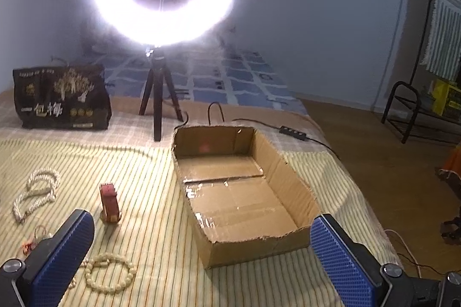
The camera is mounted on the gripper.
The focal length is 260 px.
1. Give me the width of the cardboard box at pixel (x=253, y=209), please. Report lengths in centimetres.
Something like 17.8 centimetres.
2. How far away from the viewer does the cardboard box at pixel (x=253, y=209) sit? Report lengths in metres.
Depth: 0.400 metres.
